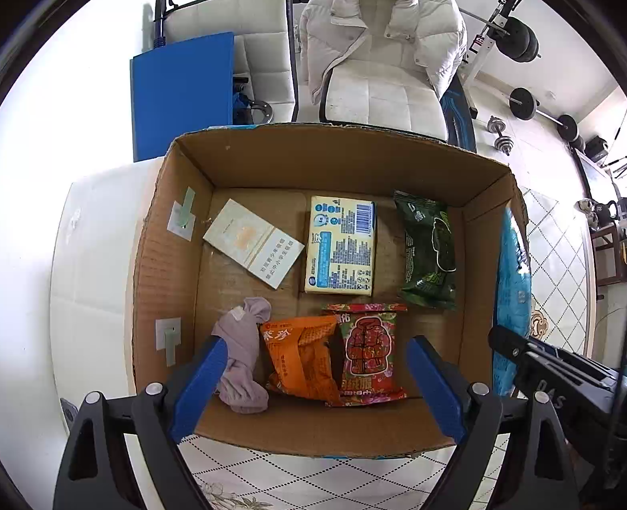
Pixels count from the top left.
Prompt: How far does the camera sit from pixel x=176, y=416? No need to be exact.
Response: 6 cm

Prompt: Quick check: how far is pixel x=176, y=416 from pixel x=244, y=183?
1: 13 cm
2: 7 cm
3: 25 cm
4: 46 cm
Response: 3: 25 cm

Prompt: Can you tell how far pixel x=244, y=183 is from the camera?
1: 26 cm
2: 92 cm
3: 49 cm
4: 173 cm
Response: 1: 26 cm

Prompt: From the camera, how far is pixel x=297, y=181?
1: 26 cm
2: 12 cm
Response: 1: 26 cm

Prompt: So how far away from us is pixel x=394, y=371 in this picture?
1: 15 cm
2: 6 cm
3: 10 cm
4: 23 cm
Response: 4: 23 cm

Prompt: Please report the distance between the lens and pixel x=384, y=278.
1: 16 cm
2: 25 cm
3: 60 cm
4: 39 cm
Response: 2: 25 cm

